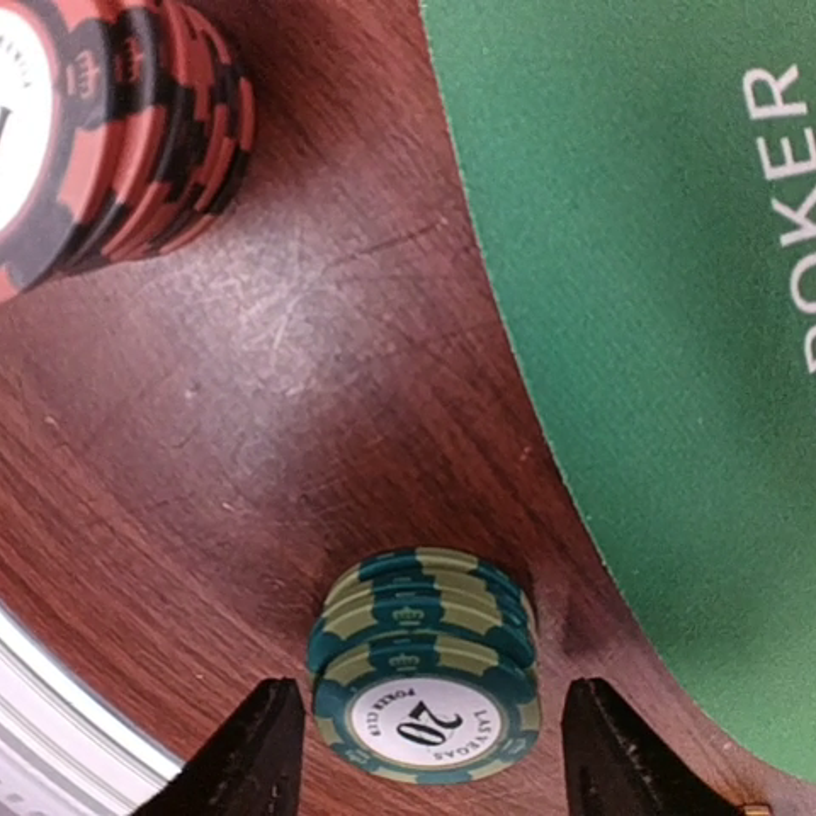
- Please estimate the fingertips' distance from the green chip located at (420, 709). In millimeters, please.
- Distance is 15 millimeters.
